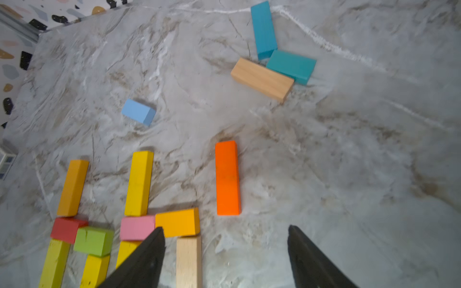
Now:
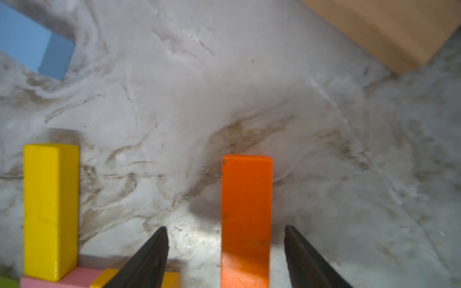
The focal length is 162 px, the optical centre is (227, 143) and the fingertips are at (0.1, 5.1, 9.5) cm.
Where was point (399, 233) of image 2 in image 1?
[297, 167]
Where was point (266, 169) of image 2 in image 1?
[232, 144]
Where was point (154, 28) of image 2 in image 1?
[188, 100]
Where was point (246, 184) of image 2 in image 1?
[224, 152]
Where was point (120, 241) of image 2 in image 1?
[169, 196]
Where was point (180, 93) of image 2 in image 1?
[198, 123]
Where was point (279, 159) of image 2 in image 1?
[241, 144]
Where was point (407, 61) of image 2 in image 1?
[278, 98]
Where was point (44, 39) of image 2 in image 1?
[147, 110]
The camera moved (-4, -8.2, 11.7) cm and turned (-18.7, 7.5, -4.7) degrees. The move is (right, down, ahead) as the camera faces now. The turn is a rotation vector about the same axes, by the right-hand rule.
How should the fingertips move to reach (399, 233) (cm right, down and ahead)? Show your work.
Same point in image 1: (297, 167)
Lens distortion: small
Corrected for the turn = (297, 167) rotated by (18.7, -7.5, 4.7) degrees = (273, 118)
Parallax in x = 273 - 399 = -126 px
Pixels from centre = 273 - 227 = 46 px
Depth = (focal length * move right - pixels from centre * move ahead) / parallax = (162 * (-4) - 46 * 11.7) / (-126) = (-648 - 538.2) / (-126) = -1186.2 / (-126) = 9.4 cm
Right of the camera: about 10.1 cm
Down from the camera: about 4.9 cm
Offset = (right, down, depth) - fingertips = (10.1, 4.9, 9.4) - (0.1, 5.1, 9.5) = (10.0, -0.2, -0.1) cm
Would closing now pinch that exact spot? no
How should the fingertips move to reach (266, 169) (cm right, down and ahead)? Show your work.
Same point in image 1: (232, 144)
Lens distortion: small
Corrected for the turn = (232, 144) rotated by (18.7, -7.5, 4.7) degrees = (212, 89)
Parallax in y = 89 - 169 = -80 px
Pixels from centre = 89 - 143 = -54 px
Depth = (focal length * move down - pixels from centre * move ahead) / parallax = (162 * (-8.2) - (-54) * 11.7) / (-80) = (-1328.4 - (-631.8)) / (-80) = -696.6 / (-80) = 8.7 cm
Right of the camera = (x - centre x) * depth / focal length = (266 - 227) * 8.7 / 162 = 2.1 cm
Down from the camera = (y - centre y) * depth / focal length = (169 - 143) * 8.7 / 162 = 1.4 cm
Offset = (right, down, depth) - fingertips = (2.1, 1.4, 8.7) - (0.1, 5.1, 9.5) = (2.0, -3.7, -0.8) cm
Would closing now pinch that exact spot? no
